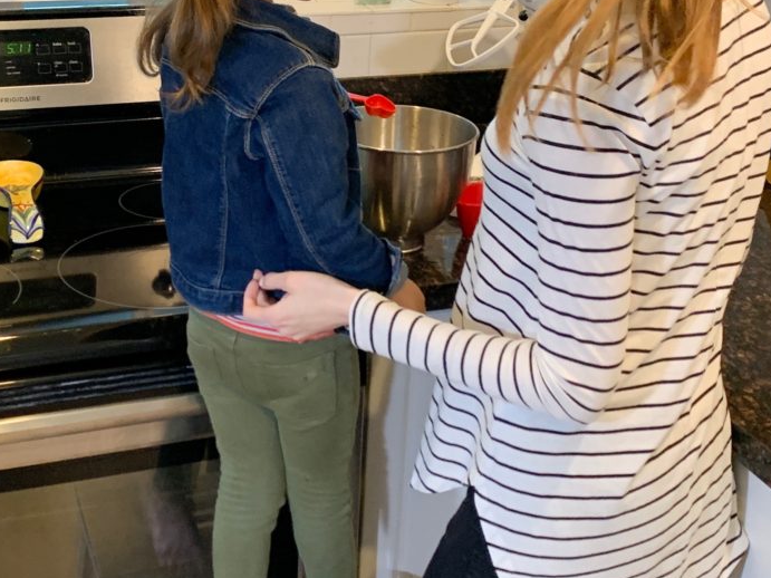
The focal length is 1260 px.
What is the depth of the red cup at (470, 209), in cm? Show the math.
Opposite edges: (478, 179), (463, 238)
Actual size ≈ 8.3 cm
Apparent size = √((478 − 463)² + (238 − 179)²) = 61 px
Distance = focal length × actual size / apparent size = 1260 × 8.3 / 61 = 171.4 cm
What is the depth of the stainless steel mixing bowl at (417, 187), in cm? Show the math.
Opposite edges: (410, 105), (410, 252)
Actual size ≈ 18.9 cm
Apparent size = 252 − 105 = 147 px
Distance = focal length × actual size / apparent size = 1260 × 18.9 / 147 = 162.0 cm
